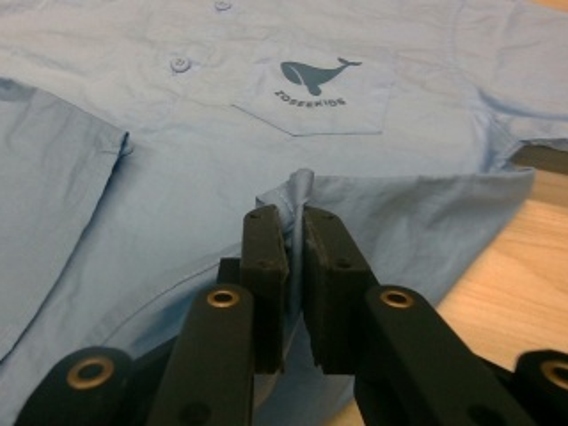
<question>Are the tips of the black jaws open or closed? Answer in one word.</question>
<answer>Closed</answer>
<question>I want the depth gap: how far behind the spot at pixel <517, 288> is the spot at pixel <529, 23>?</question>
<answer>11.4 cm</answer>
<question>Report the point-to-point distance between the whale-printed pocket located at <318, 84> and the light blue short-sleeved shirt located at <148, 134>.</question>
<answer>10.5 cm</answer>
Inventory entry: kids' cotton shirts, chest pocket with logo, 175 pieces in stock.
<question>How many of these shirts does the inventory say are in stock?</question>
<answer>The inventory lists 175 pieces in stock.</answer>
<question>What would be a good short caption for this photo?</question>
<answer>Gripper pinching a light blue shirt</answer>
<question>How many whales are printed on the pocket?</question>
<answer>There is one whale on the pocket.</answer>
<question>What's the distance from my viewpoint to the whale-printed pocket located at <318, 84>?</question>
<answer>23.5 cm</answer>
